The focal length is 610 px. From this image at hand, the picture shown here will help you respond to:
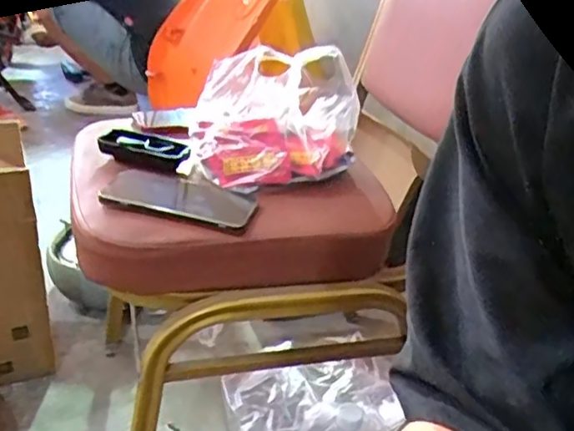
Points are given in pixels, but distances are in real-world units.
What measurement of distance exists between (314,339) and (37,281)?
54.3cm

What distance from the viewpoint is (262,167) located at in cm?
74.3

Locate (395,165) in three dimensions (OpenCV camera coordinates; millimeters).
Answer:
(240, -110, 1350)

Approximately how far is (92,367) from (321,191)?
0.650m

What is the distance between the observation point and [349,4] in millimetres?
1590

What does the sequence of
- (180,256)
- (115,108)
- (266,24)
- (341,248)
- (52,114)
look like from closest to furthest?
(180,256), (341,248), (266,24), (115,108), (52,114)

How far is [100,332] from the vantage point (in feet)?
4.041

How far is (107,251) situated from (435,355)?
1.298 ft

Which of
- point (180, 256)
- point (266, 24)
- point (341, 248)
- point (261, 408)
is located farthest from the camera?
point (266, 24)

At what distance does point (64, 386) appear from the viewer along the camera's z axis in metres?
1.096

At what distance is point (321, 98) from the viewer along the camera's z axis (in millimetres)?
857

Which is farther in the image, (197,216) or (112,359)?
(112,359)

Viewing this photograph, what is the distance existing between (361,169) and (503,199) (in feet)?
1.605

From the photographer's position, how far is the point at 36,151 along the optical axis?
1.924 meters

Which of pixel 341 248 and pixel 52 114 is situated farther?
pixel 52 114

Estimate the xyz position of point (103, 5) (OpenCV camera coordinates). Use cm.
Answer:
(-50.7, -57.8, 167.6)

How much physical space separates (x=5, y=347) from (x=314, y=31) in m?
0.990

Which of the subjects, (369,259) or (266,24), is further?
(266,24)

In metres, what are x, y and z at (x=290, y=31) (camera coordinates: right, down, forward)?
(0.009, -0.434, 1.436)

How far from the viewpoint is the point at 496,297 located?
0.307m

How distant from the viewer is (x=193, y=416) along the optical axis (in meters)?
1.014

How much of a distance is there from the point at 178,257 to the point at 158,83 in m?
1.129

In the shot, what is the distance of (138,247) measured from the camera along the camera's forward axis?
0.634 metres
